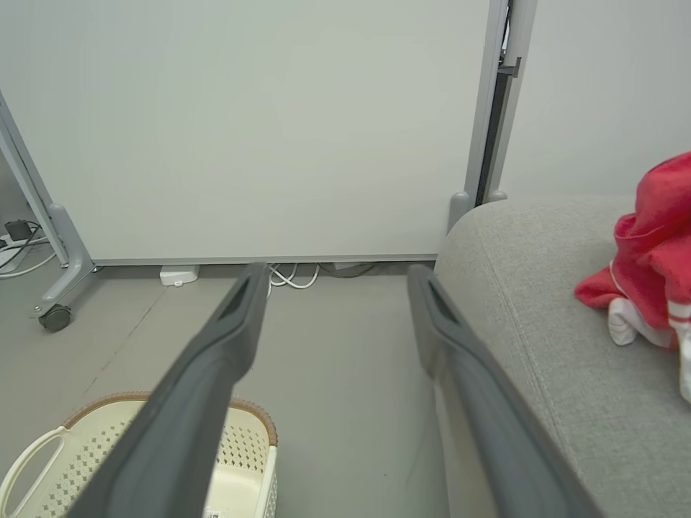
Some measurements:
**Tell me how far into the scene the seat at (530, 265) sits, measured from the camera. Give it in cm.**
35.4

**Could you figure out which of point (461, 350) and point (291, 450) is farther away?**
point (291, 450)

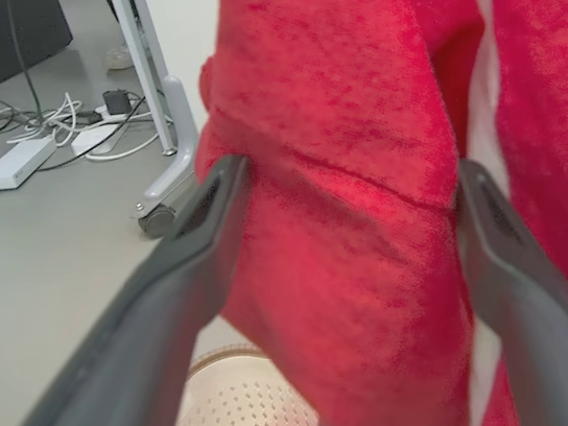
**Tell me how far into the scene the basket at (222, 422) sits, measured from the camera. Give it in cm.**
58.1

**Could you figure out which of point (140, 247) and point (290, 162) is farther away?**
point (140, 247)

